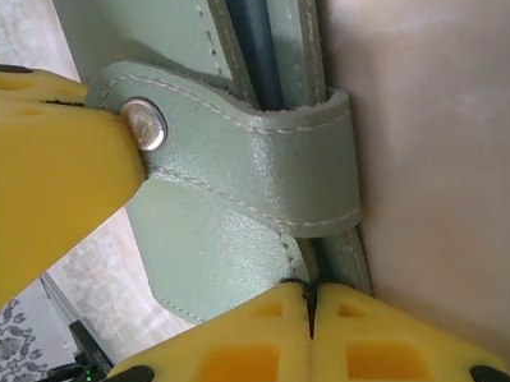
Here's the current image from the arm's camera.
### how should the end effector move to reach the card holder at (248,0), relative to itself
10 millimetres left, 56 millimetres up, 7 millimetres forward

